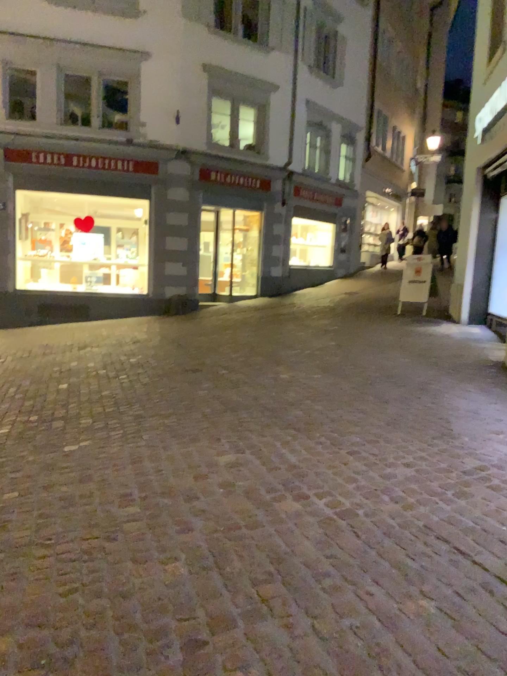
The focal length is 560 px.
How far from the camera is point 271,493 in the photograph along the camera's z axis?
2.96m

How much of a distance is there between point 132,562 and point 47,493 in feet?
3.37

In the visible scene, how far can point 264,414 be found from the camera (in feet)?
14.4

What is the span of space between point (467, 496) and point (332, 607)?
1137mm

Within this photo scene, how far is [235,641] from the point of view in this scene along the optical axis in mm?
1845

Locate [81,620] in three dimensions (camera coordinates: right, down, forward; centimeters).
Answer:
(-61, 105, 202)

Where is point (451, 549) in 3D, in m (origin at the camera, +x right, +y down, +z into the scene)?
(0.82, 0.90, 2.31)

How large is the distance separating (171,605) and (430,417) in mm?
2645

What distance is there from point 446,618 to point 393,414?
241cm

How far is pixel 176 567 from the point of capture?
2.32 m

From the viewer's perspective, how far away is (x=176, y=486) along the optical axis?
10.3 feet

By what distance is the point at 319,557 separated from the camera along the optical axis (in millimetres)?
2312

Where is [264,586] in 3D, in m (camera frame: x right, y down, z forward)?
(0.04, 0.97, 2.13)

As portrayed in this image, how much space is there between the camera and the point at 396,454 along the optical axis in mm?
3406

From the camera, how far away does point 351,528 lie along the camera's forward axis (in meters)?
2.53

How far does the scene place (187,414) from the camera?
4500mm

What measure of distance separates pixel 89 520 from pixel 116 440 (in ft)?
3.92
